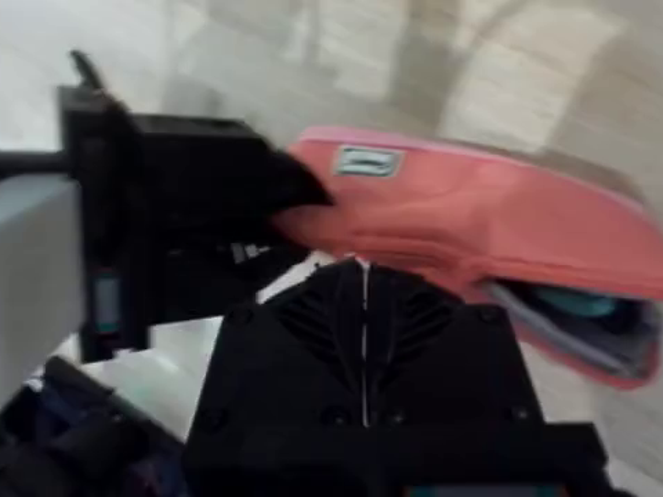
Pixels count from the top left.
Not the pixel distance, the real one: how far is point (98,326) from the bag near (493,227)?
16.9 centimetres.
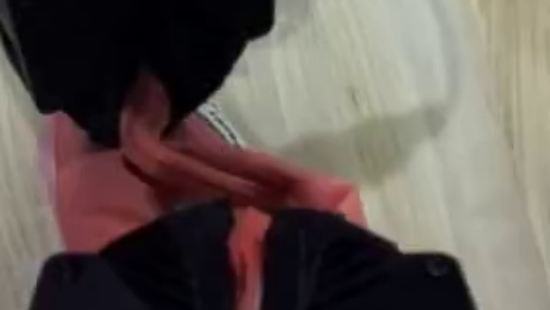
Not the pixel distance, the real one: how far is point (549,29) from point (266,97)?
17.6 centimetres.
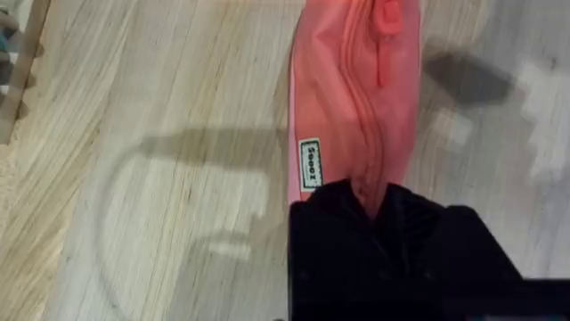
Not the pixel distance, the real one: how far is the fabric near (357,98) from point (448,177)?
13.9 centimetres.
